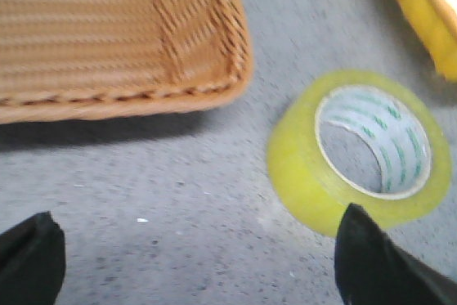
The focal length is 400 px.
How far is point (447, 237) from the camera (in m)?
0.293
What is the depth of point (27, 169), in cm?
24.3
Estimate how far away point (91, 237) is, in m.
0.236
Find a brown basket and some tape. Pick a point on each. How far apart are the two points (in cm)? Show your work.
Brown basket: at (46, 50), depth: about 26.7 cm
Tape: at (364, 103), depth: about 28.6 cm
Gap in the image plane: about 22.0 cm
Depth gap = 28.6 - 26.7 = 1.9 cm
Straight-line distance = sqrt(gap in the image plane^2 + depth gap^2) = sqrt(22.0^2 + 1.9^2) = 22.1 cm
